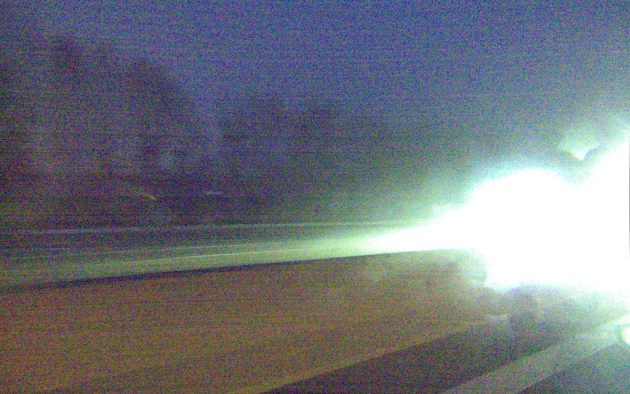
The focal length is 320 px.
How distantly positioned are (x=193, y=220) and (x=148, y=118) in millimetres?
13546

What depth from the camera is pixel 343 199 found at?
4344 cm

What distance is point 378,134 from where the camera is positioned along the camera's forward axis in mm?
50283

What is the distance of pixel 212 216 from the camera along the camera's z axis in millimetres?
31384

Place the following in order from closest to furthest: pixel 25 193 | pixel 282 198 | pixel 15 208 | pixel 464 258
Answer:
pixel 464 258 < pixel 15 208 < pixel 25 193 < pixel 282 198

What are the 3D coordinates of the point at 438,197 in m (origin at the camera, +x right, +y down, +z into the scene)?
(20.25, -0.24, 54.00)

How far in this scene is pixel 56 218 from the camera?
25.4m

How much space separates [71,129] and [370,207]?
1426 inches

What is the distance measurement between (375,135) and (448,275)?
47613 mm

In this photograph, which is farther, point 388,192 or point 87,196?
point 388,192

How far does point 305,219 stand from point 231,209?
8.32m

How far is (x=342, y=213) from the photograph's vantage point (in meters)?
40.1

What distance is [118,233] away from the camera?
24.8 m

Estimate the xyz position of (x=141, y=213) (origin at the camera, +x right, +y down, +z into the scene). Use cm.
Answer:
(-1558, 118, 2866)

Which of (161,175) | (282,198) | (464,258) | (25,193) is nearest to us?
(464,258)

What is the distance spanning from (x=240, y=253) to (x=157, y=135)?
30370 millimetres

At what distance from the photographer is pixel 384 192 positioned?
49714 mm

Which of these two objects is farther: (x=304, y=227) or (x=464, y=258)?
(x=304, y=227)

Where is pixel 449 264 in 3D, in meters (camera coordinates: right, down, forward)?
(1.65, 0.78, 4.05)

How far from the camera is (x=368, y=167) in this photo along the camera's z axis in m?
51.0

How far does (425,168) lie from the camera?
52.4 metres

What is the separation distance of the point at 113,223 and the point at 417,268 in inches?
1055

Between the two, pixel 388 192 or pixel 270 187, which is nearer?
pixel 270 187
